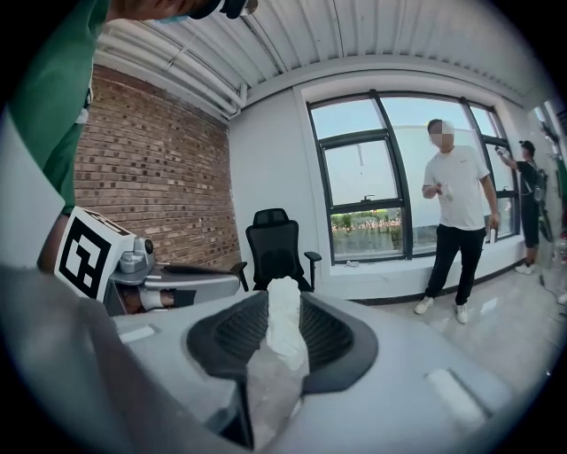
depth of the trash at (284, 328)
Report lengths in inches. Answer in JSON.
Answer:
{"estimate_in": 3.9}
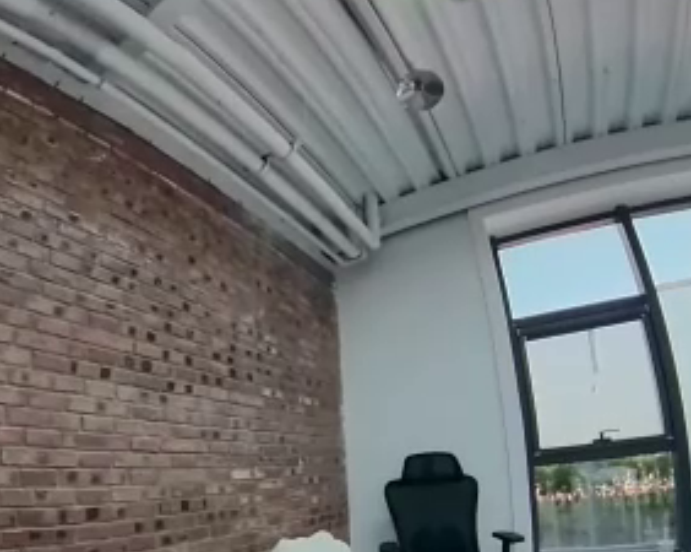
depth of the surface at (42, 209)
Report lengths in inches. Answer in JSON.
Answer:
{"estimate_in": 43.0}
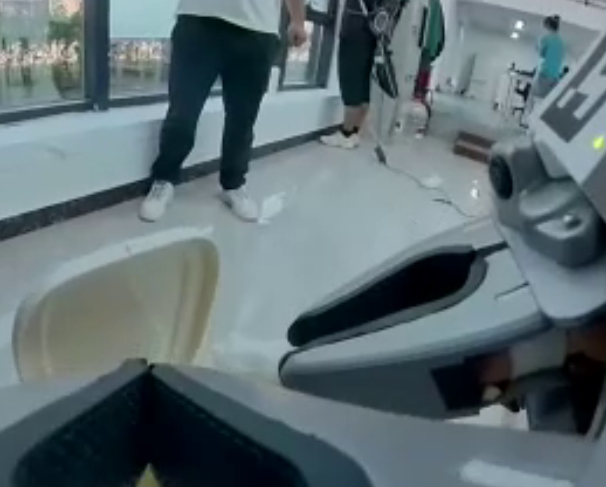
depth of the surface at (62, 73)
Report lengths in inches. Answer in JSON.
Answer:
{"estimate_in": 48.4}
